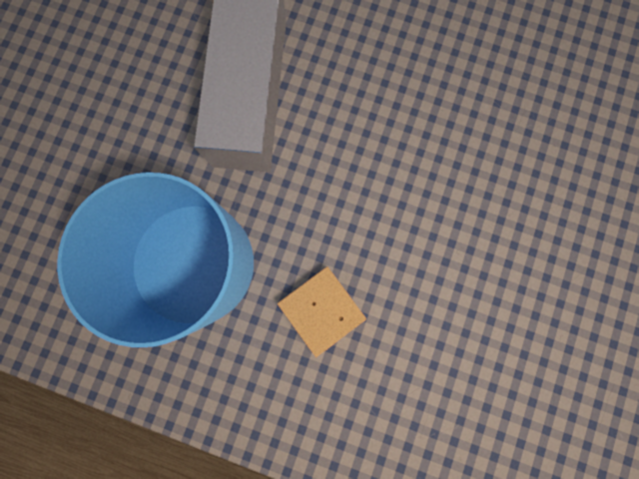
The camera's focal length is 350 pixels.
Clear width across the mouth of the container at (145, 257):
12.7 cm
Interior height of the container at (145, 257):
10.0 cm
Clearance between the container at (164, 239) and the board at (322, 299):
3.5 cm
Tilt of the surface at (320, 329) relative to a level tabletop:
0 deg
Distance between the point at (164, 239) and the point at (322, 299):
17.9 cm
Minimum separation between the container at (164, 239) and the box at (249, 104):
4.0 cm
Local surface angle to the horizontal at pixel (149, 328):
88 deg
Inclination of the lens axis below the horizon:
83 deg
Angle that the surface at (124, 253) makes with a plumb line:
2 deg
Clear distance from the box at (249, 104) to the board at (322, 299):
11.9 cm
